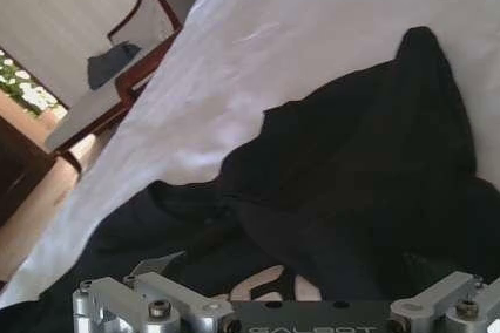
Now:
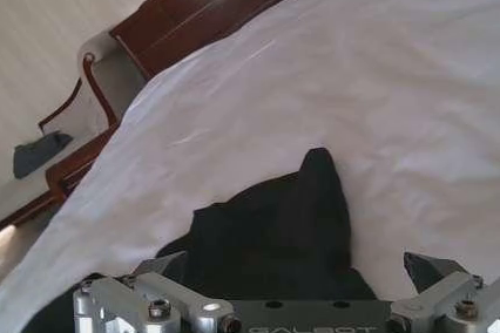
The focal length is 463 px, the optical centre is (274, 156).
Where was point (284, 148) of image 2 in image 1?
[371, 35]
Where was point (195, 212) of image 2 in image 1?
[266, 113]
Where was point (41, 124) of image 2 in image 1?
[110, 36]
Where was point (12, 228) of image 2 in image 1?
[92, 136]
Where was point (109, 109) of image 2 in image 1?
[173, 15]
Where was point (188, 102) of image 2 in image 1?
out of view
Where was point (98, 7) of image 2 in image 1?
out of view
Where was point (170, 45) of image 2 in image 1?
out of view
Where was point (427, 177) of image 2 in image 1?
out of view
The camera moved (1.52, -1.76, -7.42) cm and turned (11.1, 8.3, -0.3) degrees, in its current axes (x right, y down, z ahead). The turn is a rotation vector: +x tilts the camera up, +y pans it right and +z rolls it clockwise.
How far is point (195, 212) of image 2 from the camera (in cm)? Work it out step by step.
Match in image 1: (266, 113)
Lens distortion: small
Without the rotation = (266, 113) rotated by (-11.1, -8.3, 0.3) degrees = (198, 203)
Parallax in y = 203 - 212 = -9 px, too small to triangulate
Estimated depth ≈ 48.7 cm
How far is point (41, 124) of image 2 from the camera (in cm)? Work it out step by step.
Match in image 1: (110, 36)
Lens distortion: small
Without the rotation = (110, 36) rotated by (-11.1, -8.3, 0.3) degrees = (37, 123)
Parallax in x = 37 - 41 = -4 px, too small to triangulate
Estimated depth ≈ 368.4 cm
